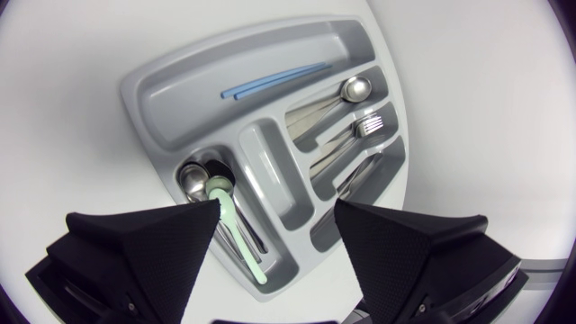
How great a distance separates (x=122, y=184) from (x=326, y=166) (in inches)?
10.16

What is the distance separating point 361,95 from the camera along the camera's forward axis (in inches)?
12.47

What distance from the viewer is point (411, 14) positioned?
1.150 feet

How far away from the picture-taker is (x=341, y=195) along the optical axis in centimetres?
30.5

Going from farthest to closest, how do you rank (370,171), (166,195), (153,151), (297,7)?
(370,171) → (297,7) → (166,195) → (153,151)

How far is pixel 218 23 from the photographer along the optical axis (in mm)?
205

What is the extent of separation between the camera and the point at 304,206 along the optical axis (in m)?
0.232

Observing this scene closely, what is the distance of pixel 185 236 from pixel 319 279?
0.308 metres

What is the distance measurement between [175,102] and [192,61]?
0.146 feet

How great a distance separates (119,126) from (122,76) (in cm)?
5.2

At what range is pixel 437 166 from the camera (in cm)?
48.3

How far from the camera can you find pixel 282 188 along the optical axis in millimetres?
238

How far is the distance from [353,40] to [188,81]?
0.911 feet

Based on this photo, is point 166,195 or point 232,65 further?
point 232,65

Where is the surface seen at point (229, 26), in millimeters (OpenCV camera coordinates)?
(-62, -155, 214)

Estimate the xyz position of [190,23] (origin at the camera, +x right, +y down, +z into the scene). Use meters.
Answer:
(-0.103, -0.148, 0.187)

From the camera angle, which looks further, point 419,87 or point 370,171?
point 419,87

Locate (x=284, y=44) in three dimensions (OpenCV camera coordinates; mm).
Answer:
(7, -148, 255)

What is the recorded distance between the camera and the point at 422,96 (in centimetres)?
44.5

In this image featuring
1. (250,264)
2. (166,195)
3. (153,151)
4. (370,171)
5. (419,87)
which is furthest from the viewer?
(419,87)

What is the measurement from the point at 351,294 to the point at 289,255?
27.9 cm

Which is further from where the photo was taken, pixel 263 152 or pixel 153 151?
pixel 263 152

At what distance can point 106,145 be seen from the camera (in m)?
0.144
